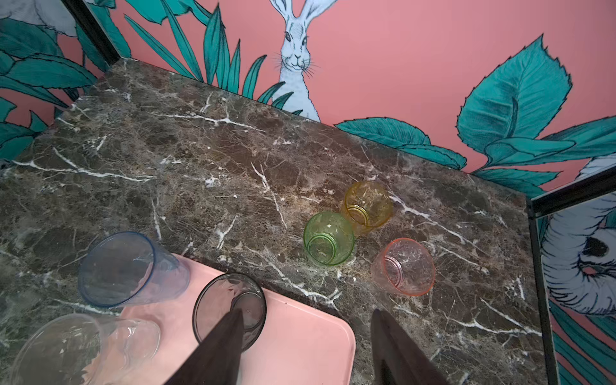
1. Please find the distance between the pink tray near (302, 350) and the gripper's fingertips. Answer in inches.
Approximately 13 inches.
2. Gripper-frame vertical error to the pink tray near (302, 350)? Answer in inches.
11 inches down.
